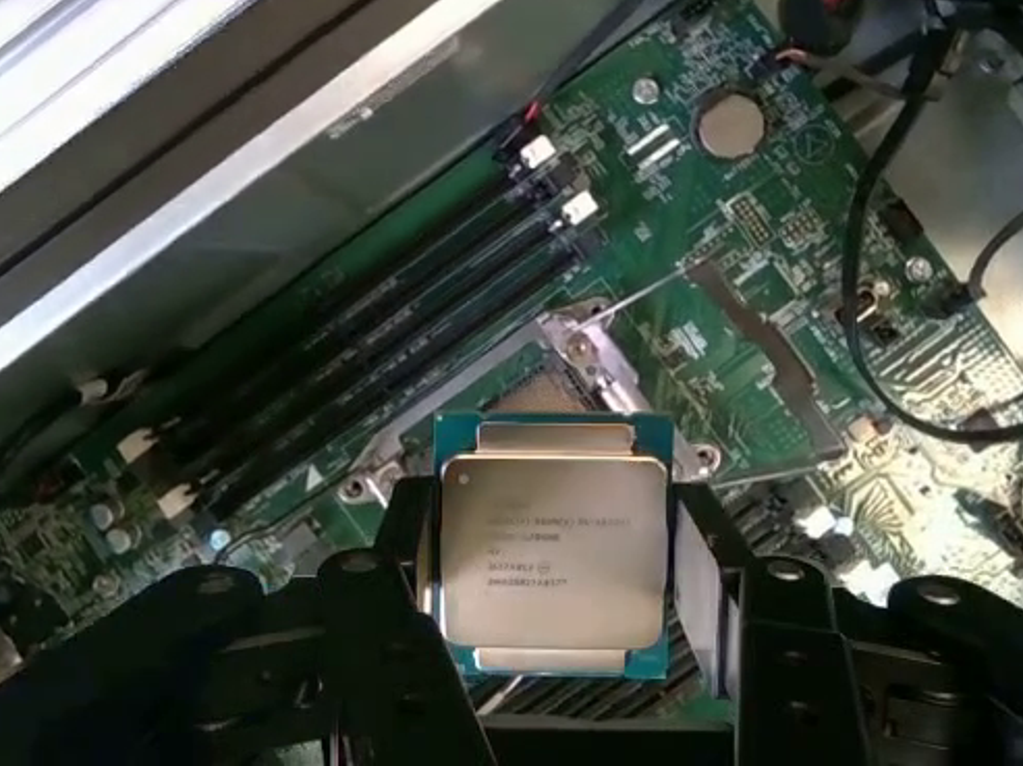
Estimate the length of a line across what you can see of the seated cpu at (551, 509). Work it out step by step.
True size ≈ 4.3 cm
Opposite edges: (547, 673), (554, 415)
Size in the image = √((554 − 547)² + (673 − 415)²) = 258 px
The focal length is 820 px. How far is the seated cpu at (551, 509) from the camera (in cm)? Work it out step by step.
Distance = focal length × true size / size in the image = 820 × 4.3 / 258 = 13.7 cm
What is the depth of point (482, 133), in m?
0.253
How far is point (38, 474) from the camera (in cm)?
25.8
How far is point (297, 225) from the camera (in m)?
0.205
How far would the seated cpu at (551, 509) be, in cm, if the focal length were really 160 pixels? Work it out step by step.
Distance = focal length × true size / size in the image = 160 × 4.3 / 258 = 2.7 cm
